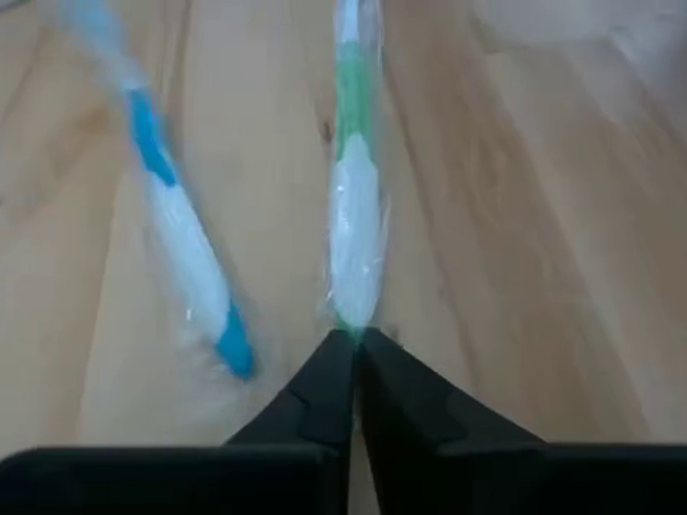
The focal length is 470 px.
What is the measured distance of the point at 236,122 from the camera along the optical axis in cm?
15.9

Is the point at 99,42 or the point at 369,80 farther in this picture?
the point at 99,42

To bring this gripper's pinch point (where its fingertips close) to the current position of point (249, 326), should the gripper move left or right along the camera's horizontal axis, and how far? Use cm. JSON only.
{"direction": "left", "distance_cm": 2.8}

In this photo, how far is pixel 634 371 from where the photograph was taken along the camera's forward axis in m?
0.107

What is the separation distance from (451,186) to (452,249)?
0.022 meters

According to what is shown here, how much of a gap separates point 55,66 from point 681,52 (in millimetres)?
234

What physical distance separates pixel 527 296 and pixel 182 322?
8.9 centimetres

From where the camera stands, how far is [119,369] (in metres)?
0.115

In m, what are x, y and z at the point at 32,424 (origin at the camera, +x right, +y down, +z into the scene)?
(-0.078, 0.042, 0.110)

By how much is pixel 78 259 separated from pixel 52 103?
0.263ft

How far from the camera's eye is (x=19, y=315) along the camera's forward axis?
12.6 centimetres

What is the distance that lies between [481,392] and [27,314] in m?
0.124

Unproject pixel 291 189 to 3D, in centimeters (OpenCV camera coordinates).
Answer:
(-1.6, -2.1, 14.1)

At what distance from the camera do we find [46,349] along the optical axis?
120 mm

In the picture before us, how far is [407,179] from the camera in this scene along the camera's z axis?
140 millimetres

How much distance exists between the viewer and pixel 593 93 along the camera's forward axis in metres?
0.152

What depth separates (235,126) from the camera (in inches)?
6.21

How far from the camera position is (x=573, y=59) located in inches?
6.33

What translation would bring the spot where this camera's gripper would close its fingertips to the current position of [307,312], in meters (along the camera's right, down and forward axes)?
(-0.013, -0.006, 0.010)

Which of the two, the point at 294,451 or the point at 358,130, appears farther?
the point at 358,130

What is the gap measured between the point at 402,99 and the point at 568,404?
10.5cm

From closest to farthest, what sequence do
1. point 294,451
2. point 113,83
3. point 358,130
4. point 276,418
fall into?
point 294,451
point 276,418
point 358,130
point 113,83

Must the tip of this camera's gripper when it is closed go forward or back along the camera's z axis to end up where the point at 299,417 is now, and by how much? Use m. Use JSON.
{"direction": "back", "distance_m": 0.046}

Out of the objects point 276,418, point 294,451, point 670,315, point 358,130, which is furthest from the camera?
point 358,130

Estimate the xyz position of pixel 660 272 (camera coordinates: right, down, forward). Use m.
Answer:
(0.078, 0.004, 0.118)

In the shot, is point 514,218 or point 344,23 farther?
point 344,23

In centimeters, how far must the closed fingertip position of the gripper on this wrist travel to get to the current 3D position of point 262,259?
3.8
